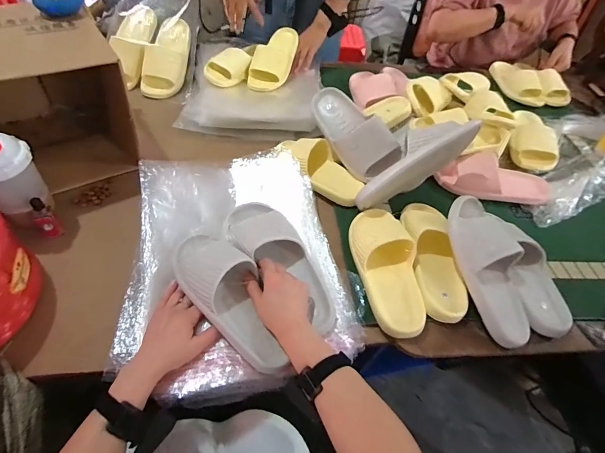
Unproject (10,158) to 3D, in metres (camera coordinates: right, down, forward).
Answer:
(-0.463, -0.108, 0.514)

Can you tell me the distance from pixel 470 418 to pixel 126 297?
122.4 cm

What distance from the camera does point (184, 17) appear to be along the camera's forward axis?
3.249ft

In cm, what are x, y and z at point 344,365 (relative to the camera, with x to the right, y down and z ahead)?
(5.5, 18.8, 46.7)

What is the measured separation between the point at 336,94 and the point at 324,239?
38.6 centimetres

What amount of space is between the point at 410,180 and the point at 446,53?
0.99 metres

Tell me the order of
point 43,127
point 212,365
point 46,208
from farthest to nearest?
point 43,127 → point 46,208 → point 212,365

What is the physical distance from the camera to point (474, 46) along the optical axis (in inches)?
55.10

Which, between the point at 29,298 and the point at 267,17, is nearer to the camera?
the point at 29,298

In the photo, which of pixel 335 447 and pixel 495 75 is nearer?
pixel 335 447

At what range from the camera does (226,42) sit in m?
1.11

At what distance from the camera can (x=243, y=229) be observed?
23.19 inches

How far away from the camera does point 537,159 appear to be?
3.149 ft

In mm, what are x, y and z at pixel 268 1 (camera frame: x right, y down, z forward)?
(-108, -689, 1042)

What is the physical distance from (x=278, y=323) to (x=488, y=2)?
1378mm

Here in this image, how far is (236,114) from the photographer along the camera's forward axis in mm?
883

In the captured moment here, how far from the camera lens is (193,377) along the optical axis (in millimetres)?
490

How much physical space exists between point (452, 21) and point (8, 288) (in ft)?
4.78

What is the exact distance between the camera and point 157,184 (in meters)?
0.64

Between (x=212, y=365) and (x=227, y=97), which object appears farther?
(x=227, y=97)

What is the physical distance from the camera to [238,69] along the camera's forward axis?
961 mm

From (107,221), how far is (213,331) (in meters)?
0.32

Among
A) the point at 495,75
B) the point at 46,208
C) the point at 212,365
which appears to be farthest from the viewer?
the point at 495,75
